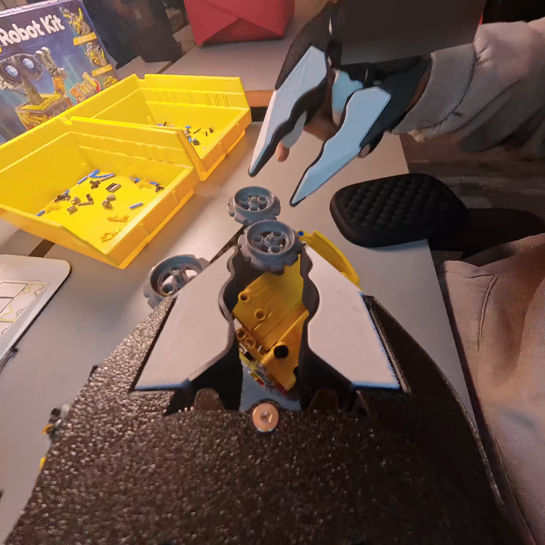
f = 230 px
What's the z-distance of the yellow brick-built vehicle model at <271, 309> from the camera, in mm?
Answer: 149 mm
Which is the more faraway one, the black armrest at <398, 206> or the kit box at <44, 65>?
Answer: the kit box
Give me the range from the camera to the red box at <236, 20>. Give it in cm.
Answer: 69.9 cm
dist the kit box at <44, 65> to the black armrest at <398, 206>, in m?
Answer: 0.659 m
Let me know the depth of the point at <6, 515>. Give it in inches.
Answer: 7.7 in
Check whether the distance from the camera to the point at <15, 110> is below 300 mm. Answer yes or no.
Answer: no
